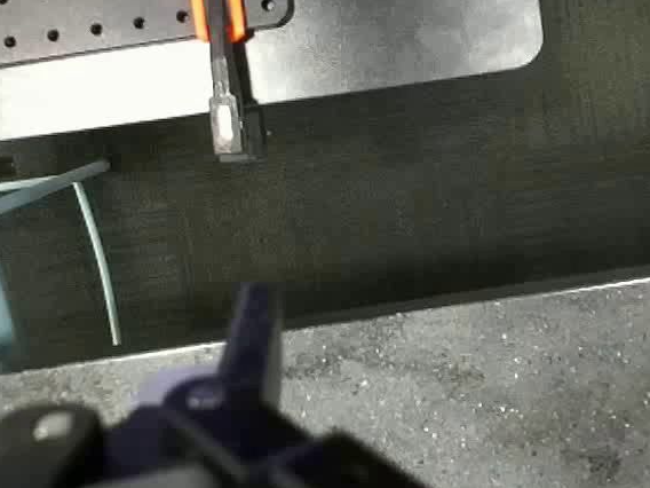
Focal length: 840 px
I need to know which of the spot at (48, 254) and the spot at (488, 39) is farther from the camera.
spot at (48, 254)

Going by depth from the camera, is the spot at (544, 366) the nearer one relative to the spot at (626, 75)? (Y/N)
Y

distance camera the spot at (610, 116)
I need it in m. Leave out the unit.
1.36

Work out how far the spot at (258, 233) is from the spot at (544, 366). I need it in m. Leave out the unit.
0.90

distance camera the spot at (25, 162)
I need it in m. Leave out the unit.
1.36

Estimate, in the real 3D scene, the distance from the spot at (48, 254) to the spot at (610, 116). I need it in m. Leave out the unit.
0.95

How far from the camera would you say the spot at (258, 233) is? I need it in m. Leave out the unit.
1.38

